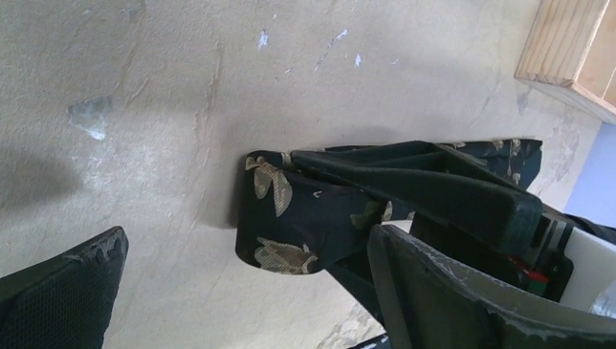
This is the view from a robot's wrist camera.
Operator: In terms of distance to the camera, which is greater: pixel (x=153, y=155) or pixel (x=527, y=18)?
Robot: pixel (x=527, y=18)
Operator: Does pixel (x=452, y=7) fall at a range of less than 400 mm from the camera? Answer yes or no.
Robot: yes
Operator: Work out how far pixel (x=441, y=328) is from the camera's viewpoint.
Robot: 100 mm
Operator: Tell me how far into the scene pixel (x=203, y=132) sits, measured from the camera.
Robot: 188 mm
